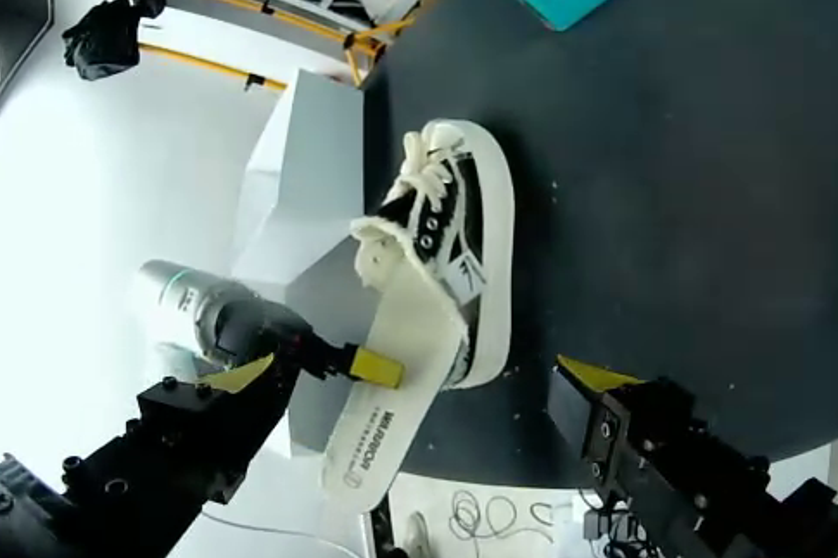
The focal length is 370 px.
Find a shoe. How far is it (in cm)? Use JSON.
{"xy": [444, 220], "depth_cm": 29.8}
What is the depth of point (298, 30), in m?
2.016
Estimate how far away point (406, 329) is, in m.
0.299
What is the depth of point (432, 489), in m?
1.301
